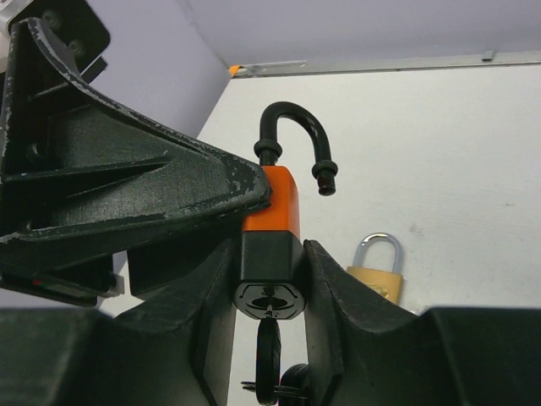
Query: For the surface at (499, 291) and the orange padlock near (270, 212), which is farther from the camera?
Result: The surface at (499, 291)
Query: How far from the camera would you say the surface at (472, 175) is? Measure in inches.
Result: Around 17.0 in
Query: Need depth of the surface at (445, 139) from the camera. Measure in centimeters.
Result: Around 47.4 cm
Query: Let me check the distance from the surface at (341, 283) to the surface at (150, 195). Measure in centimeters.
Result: Around 6.6 cm
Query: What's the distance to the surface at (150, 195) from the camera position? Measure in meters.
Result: Around 0.118 m
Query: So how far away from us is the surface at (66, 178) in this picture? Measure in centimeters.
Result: Around 11.7 cm
